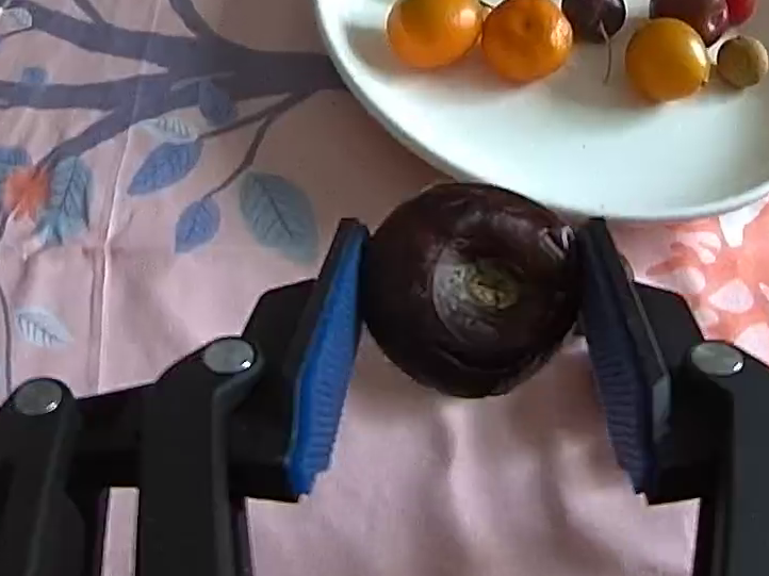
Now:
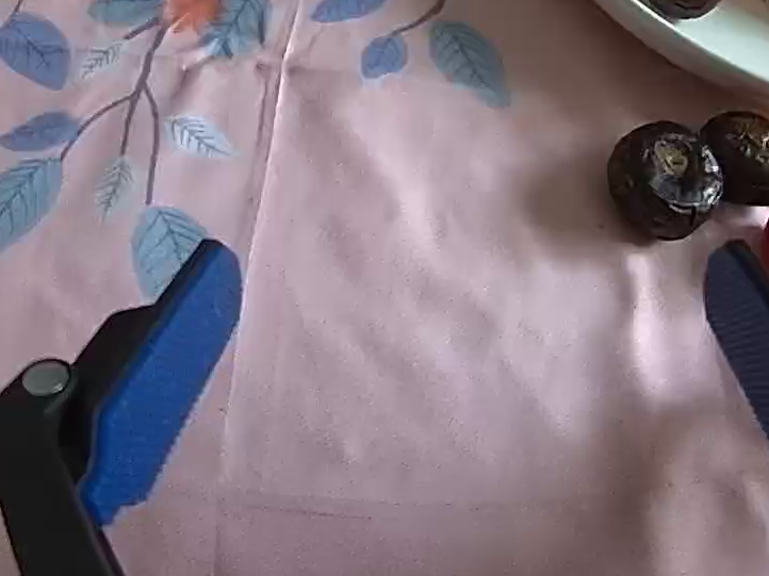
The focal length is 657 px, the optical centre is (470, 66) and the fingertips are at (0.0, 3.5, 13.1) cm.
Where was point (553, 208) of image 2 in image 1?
[365, 364]
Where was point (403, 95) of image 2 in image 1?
[214, 265]
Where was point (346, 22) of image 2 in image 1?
[161, 192]
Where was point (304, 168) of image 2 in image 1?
[131, 351]
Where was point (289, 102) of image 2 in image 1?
[114, 285]
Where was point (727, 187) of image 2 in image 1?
[554, 317]
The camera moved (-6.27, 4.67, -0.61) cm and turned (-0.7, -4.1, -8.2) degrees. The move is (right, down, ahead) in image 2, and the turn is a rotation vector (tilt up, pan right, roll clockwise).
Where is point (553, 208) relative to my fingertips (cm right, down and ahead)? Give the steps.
In image 1: (365, 364)
Lens distortion: too large to triangulate
Depth ≈ 21.3 cm
Right of the camera = (x − centre x) × depth ÷ focal length = (553 − 470) × 21.3 ÷ 657 = 2.7 cm
Down from the camera = (y − centre y) × depth ÷ focal length = (208 − 66) × 21.3 ÷ 657 = 4.6 cm
Offset = (right, down, depth) − fingertips = (2.7, 4.6, 21.3) − (0.0, 3.5, 13.1) = (2.7, 1.1, 8.2) cm
Between the fingers? no
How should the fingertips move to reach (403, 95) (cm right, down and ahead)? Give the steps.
In image 1: (214, 265)
Lens distortion: too large to triangulate
Depth ≈ 23.2 cm
Right of the camera = (x − centre x) × depth ÷ focal length = (403 − 470) × 23.2 ÷ 657 = -2.4 cm
Down from the camera = (y − centre y) × depth ÷ focal length = (95 − 66) × 23.2 ÷ 657 = 1.0 cm
Offset = (right, down, depth) − fingertips = (-2.4, 1.0, 23.2) − (0.0, 3.5, 13.1) = (-2.4, -2.5, 10.1) cm
Between the fingers? no
